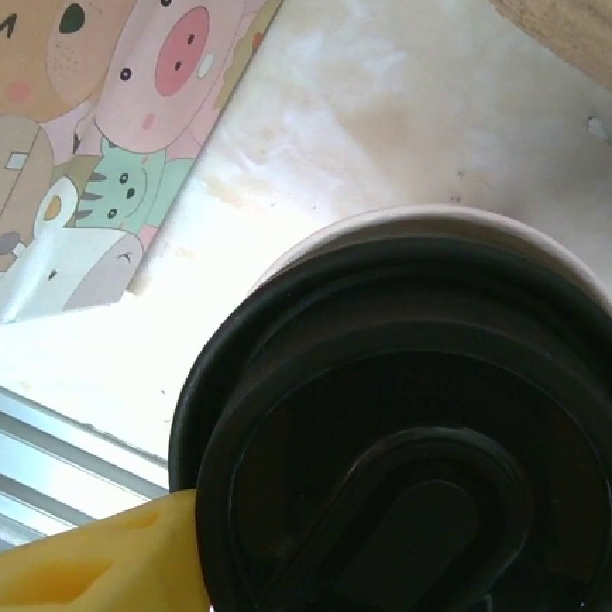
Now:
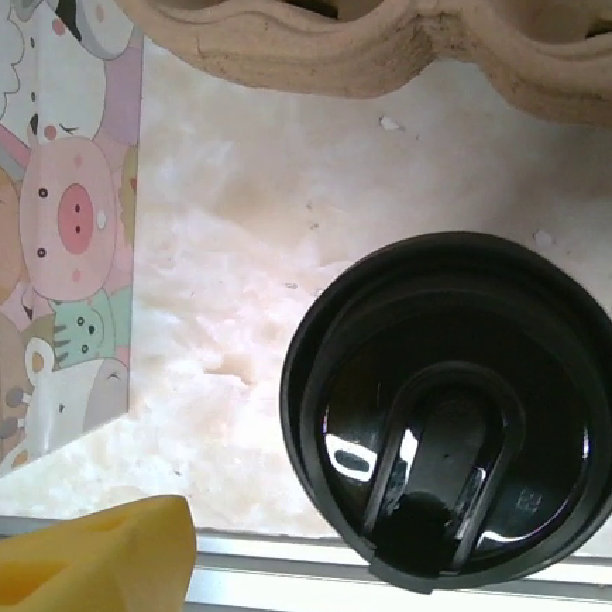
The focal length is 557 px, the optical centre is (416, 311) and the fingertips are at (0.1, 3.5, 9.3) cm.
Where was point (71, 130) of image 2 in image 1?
out of view
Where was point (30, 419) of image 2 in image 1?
[10, 276]
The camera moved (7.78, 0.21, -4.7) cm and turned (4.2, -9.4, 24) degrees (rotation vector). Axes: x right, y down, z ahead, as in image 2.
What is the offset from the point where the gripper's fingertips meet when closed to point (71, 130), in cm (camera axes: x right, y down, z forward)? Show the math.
Match in image 1: out of view, so can't triangulate
Depth ≈ 22.1 cm
Right of the camera ≈ -13.9 cm
Down from the camera ≈ -7.3 cm
From the fingertips = (right, down, depth) - fingertips = (-13.9, -7.3, 22.1) - (0.1, 3.5, 9.3) = (-14.0, -10.8, 12.8) cm
Is that point where the fingertips would close? no
